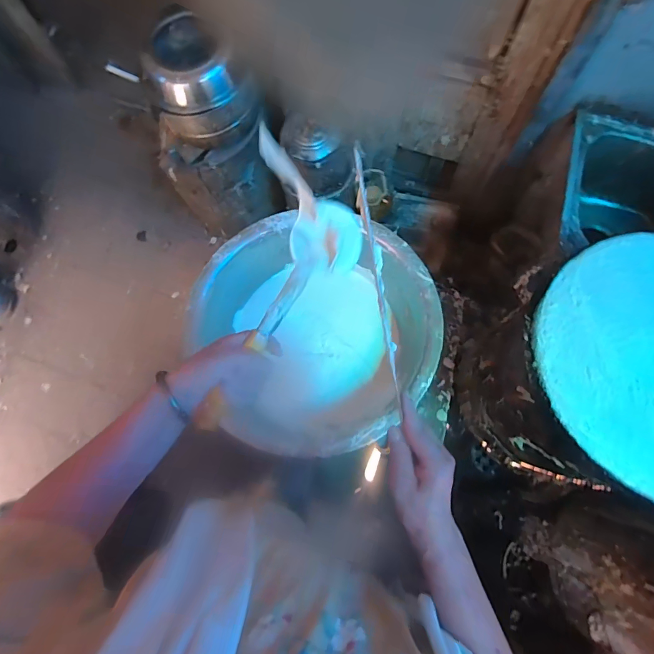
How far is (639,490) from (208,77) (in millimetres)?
1160

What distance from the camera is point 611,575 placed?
716 mm

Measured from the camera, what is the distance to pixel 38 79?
63.48 inches

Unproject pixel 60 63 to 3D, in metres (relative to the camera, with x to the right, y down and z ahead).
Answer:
(-1.115, -1.102, 1.597)

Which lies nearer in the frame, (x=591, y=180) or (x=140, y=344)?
(x=591, y=180)

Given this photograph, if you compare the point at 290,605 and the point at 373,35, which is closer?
the point at 290,605

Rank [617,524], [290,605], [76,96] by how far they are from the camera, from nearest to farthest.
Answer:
[290,605] → [617,524] → [76,96]

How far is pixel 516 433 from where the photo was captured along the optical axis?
0.676 metres

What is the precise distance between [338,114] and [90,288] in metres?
1.135

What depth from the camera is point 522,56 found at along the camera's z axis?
2.979 feet

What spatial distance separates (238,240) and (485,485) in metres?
0.881

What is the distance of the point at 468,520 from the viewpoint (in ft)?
3.427

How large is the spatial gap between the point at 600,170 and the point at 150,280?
1526 millimetres

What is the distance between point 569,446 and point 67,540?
0.586 meters

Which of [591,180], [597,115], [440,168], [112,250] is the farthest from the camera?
[112,250]

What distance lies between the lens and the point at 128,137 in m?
1.503

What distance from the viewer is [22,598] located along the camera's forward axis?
8.94 inches

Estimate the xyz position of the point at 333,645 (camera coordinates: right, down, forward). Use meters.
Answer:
(0.004, 0.210, 0.256)

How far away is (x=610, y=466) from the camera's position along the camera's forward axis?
1.614ft

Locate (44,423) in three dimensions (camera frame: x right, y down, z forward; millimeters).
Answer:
(-1046, 358, 1426)

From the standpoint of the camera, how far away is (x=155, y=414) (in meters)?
0.391

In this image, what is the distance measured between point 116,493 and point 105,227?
4.795ft

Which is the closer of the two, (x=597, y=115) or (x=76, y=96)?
(x=597, y=115)
